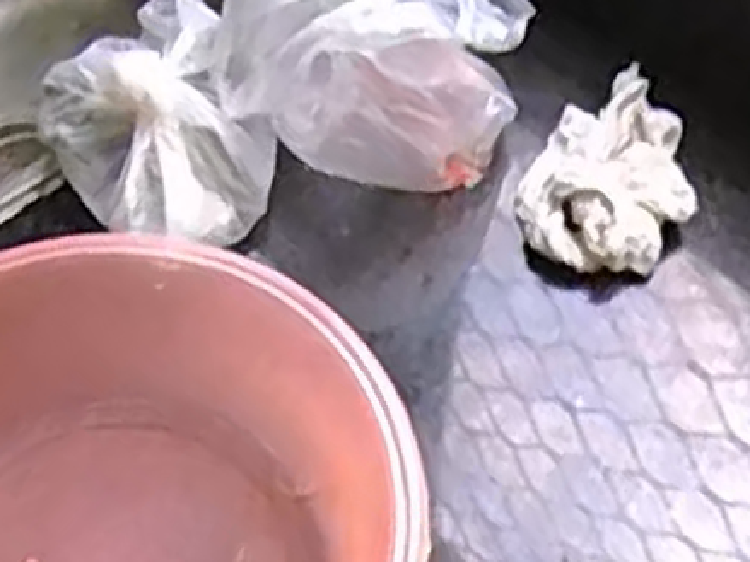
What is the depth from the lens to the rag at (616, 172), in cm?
70.1
